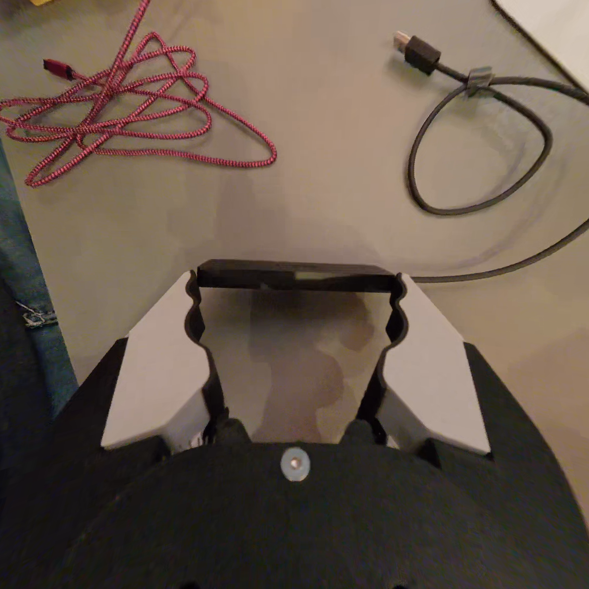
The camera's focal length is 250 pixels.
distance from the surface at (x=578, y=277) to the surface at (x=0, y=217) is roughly 44.4 cm
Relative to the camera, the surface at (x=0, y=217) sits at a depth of 21.6 cm.
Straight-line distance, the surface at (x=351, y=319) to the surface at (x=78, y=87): 28.6 cm.
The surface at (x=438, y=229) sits 16.9 cm from the camera.
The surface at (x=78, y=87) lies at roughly 20.2 cm from the camera.
